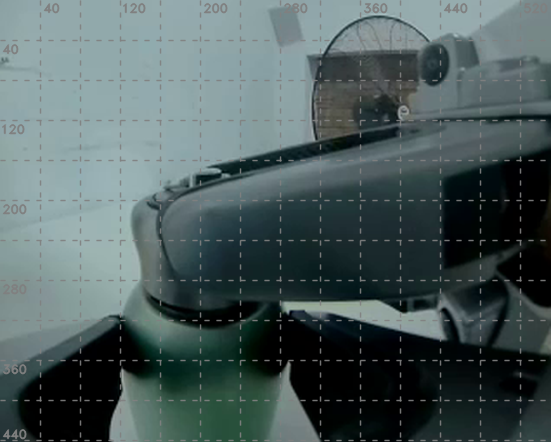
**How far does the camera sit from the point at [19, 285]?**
20.3 cm

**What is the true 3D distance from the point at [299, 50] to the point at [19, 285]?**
157.9 cm

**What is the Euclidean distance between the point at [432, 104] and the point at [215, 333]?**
12.6 cm

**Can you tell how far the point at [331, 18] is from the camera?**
122.6 cm

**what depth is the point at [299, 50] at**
132.2 cm

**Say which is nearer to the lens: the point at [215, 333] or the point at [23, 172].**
The point at [215, 333]

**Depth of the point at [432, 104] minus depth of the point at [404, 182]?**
5.9 cm

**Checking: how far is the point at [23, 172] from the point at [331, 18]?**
157.4 cm

